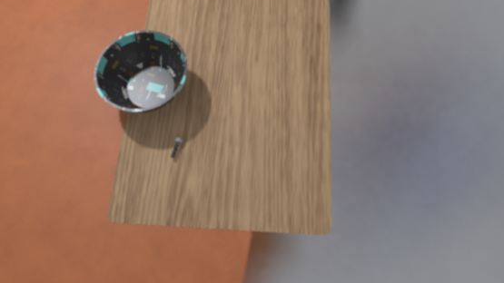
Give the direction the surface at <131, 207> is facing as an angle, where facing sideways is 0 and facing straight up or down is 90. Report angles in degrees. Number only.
90
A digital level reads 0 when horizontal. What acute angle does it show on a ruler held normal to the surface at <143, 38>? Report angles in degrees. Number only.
20
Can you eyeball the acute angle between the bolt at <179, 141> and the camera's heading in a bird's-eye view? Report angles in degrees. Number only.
20
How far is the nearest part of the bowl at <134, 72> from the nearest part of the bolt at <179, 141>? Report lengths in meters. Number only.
0.061
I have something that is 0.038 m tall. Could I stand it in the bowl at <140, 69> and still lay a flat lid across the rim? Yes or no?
Yes
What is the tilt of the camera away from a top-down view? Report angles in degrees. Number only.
21
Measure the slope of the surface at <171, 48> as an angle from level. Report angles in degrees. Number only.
67
